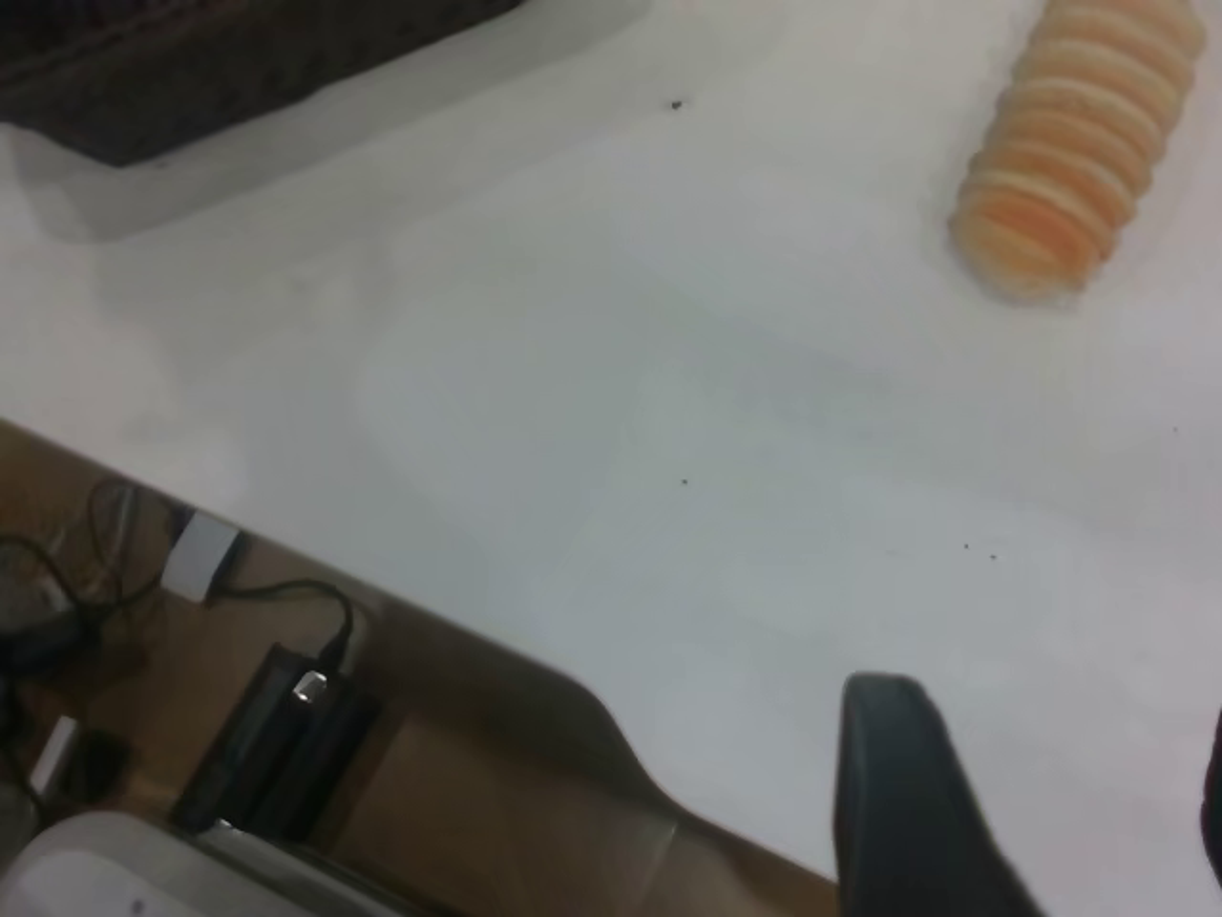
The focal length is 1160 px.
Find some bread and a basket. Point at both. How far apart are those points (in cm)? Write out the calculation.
Bread: pixel (1089, 115), depth ≈ 43.6 cm
Basket: pixel (128, 85), depth ≈ 44.4 cm
Offset in the image plane ≈ 36.0 cm
Depth offset = 44.4 − 43.6 = 0.8 cm
Straight-line distance = √(offset in the image plane² + depth offset²) = √(36.0² + 0.8²) = 36.0 cm
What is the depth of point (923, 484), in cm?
43.9
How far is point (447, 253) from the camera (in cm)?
49.8
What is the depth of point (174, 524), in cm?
141.9
